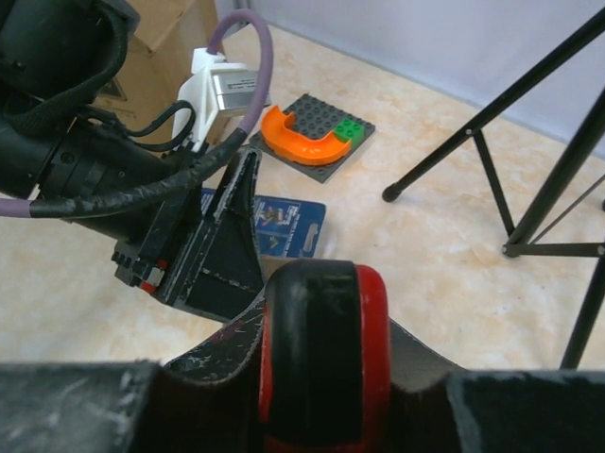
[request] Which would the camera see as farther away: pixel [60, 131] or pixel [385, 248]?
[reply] pixel [385, 248]
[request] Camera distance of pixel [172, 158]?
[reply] 0.263 metres
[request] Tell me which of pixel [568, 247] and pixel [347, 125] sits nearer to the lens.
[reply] pixel [568, 247]
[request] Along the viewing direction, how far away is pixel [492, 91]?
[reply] 0.609 metres
